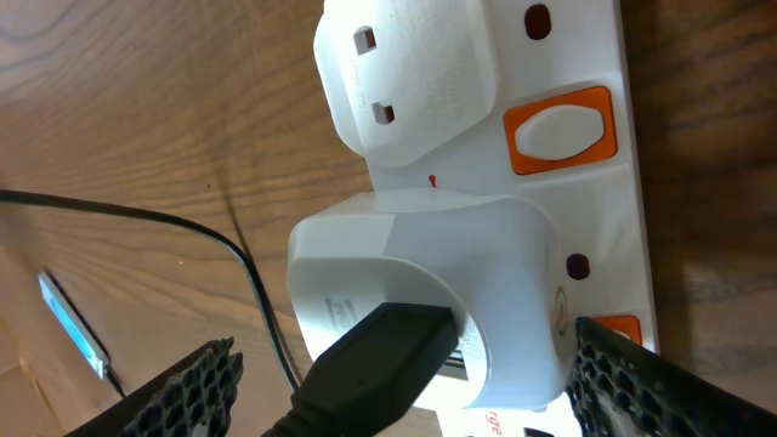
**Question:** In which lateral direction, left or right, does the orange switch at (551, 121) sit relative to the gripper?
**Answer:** Right.

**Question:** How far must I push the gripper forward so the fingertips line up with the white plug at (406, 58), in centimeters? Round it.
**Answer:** 3 cm.

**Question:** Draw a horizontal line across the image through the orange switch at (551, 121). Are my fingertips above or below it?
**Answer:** Below.

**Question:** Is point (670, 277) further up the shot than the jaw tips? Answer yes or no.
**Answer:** Yes.

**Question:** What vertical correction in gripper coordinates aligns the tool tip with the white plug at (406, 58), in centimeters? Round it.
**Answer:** Up 7 cm.

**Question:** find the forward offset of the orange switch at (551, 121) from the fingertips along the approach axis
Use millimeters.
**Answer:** 15 mm.

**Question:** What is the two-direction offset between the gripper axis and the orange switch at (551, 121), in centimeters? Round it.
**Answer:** Right 4 cm, then up 5 cm.

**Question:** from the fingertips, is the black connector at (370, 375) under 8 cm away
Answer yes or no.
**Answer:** Yes.

